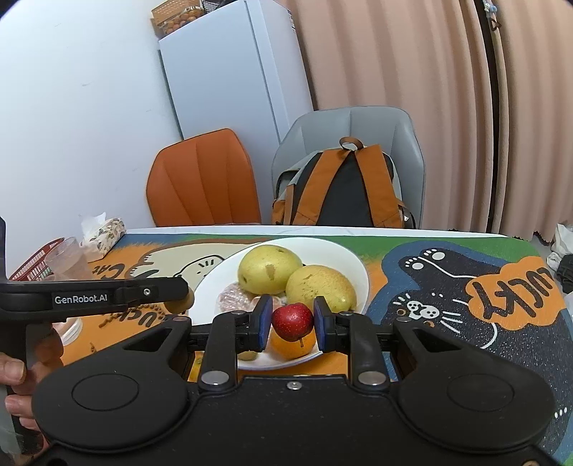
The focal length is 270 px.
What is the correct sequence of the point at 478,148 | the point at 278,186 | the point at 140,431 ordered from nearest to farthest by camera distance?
1. the point at 140,431
2. the point at 278,186
3. the point at 478,148

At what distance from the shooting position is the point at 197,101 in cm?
103.2

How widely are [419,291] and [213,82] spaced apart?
3.613ft

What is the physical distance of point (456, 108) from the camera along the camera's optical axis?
3.558 ft

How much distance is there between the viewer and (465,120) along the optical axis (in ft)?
3.54

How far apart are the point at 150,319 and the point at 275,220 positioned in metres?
0.48

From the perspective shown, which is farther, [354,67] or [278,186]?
[354,67]

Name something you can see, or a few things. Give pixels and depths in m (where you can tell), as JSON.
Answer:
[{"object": "clear cup", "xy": [70, 260]}, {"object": "orange chair", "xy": [201, 183], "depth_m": 1.084}, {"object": "white plate", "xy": [353, 265], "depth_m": 0.305}, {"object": "tissue pack", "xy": [104, 233], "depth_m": 0.575}, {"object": "red basket", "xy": [30, 264]}, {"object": "orange-and-black backpack", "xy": [340, 186], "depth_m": 0.670}]

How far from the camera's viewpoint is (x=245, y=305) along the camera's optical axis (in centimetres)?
30.1

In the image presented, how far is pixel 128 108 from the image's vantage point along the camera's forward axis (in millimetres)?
869

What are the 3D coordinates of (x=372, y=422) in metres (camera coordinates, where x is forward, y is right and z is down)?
(0.042, 0.016, 0.037)

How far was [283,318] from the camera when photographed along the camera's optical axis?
12.8 centimetres

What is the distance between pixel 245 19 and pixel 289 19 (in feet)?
1.32

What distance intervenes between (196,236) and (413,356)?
1.764ft

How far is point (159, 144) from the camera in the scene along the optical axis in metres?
1.06

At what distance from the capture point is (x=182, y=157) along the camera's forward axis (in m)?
1.05

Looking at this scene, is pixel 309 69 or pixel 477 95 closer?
pixel 477 95

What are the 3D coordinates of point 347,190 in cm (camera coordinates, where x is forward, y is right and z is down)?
(65.9, 13.3, -11.5)
